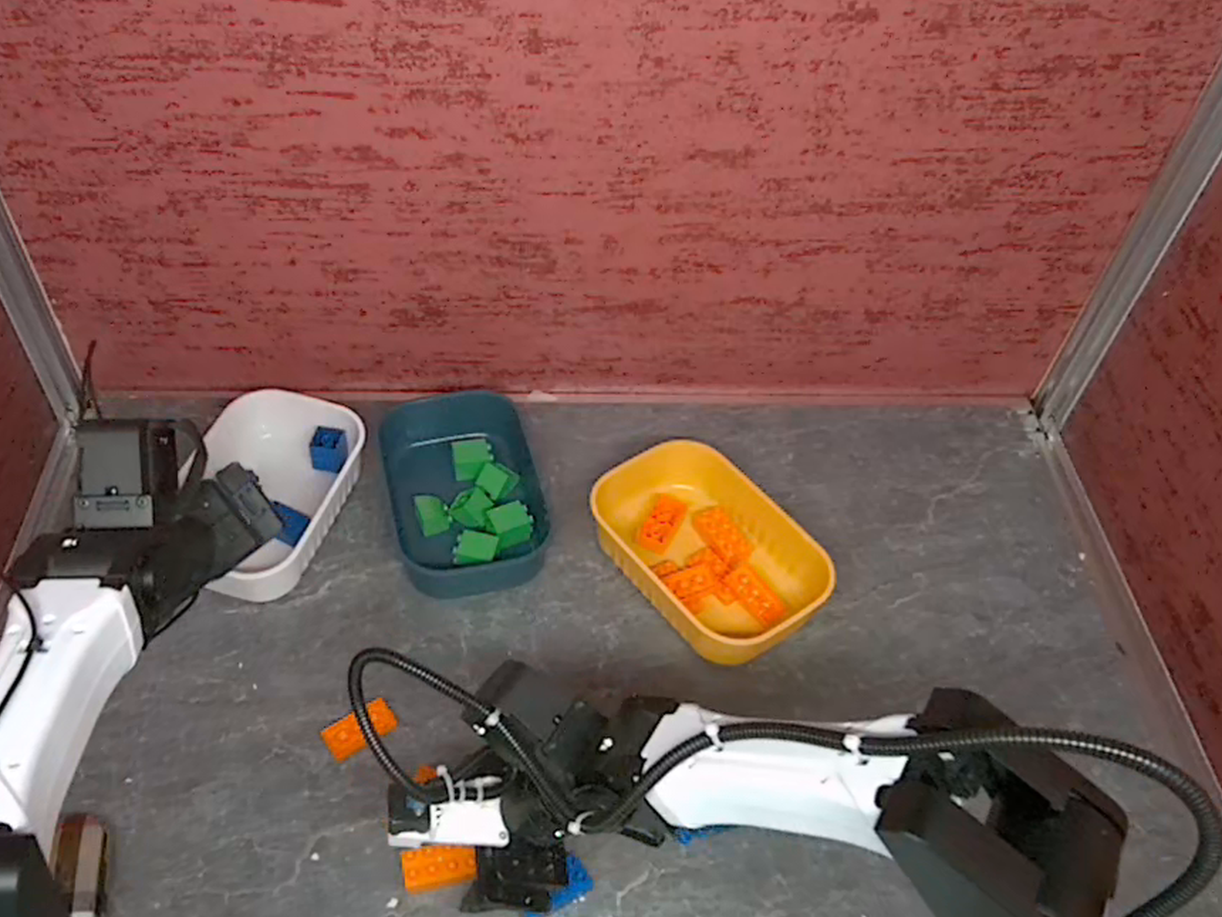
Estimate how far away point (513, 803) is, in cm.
77.6
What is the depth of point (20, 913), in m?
0.426
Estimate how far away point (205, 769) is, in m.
0.949
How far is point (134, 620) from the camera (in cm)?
60.1
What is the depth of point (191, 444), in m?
0.718
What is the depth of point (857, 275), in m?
1.122
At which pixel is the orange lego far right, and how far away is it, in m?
(733, 545), 1.080 m
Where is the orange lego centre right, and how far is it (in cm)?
(699, 592), 104.5 cm
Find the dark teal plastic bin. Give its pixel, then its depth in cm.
(472, 515), 110.4 cm
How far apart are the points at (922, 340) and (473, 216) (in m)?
0.545
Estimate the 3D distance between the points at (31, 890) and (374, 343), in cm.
85.6
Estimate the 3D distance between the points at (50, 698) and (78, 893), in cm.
41.2
